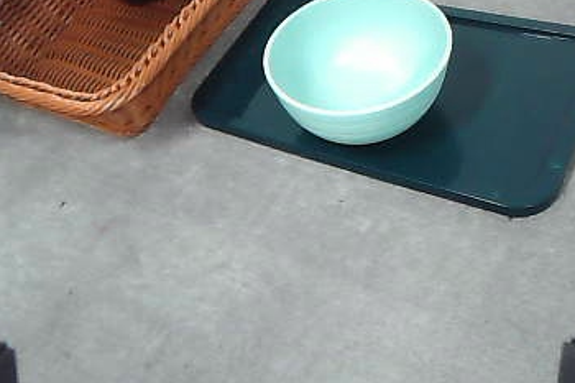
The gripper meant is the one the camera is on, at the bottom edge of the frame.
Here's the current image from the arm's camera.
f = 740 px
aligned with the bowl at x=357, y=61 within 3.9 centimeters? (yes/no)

no

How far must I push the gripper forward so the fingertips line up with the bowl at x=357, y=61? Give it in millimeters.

413 millimeters

